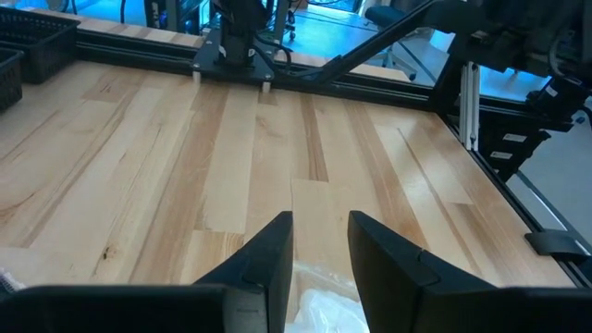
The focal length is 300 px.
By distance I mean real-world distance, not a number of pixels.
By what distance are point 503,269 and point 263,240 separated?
30.5 cm

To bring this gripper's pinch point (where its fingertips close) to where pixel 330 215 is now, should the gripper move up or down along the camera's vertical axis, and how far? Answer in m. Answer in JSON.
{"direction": "down", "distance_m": 0.027}

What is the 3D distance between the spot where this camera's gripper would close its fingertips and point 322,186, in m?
0.221

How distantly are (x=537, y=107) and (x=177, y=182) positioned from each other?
665 millimetres

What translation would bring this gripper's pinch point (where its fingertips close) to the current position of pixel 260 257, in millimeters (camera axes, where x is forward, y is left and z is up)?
(-41, 19, -1)

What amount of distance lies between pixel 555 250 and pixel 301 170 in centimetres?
28.0

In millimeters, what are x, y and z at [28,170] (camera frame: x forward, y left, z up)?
(271, 246, -1)

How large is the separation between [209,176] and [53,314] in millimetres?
283

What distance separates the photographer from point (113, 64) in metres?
0.450

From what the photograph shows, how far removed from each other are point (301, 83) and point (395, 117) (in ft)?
0.544

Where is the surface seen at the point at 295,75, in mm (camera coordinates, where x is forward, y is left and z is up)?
(487, 4, 153)

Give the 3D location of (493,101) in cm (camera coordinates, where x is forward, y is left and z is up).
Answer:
(57.9, -38.1, 13.4)

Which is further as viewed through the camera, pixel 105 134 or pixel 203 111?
pixel 203 111

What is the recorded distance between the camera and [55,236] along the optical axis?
0.228 metres

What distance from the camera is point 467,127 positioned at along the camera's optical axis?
0.464 meters

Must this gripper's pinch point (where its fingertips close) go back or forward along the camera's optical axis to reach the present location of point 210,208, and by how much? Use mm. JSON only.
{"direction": "forward", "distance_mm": 167}

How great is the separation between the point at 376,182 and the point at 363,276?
0.904 ft

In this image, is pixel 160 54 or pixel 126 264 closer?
pixel 126 264

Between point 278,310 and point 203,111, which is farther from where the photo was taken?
point 203,111

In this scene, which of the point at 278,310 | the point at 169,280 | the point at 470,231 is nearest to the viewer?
the point at 278,310

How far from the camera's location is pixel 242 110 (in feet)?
1.382

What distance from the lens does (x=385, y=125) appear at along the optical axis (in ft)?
1.534

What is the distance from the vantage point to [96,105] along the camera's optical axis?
1.196 feet

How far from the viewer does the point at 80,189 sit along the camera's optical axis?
0.265 m

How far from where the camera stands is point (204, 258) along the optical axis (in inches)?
9.36

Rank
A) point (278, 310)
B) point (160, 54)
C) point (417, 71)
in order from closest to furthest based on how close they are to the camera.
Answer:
point (278, 310)
point (160, 54)
point (417, 71)

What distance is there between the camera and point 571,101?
54.3cm
